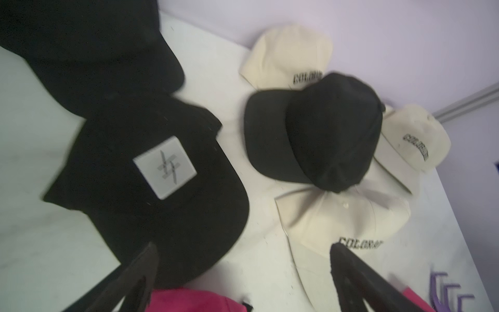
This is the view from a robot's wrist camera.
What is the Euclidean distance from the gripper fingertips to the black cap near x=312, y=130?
223 mm.
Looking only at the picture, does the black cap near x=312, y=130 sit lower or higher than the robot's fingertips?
Higher.
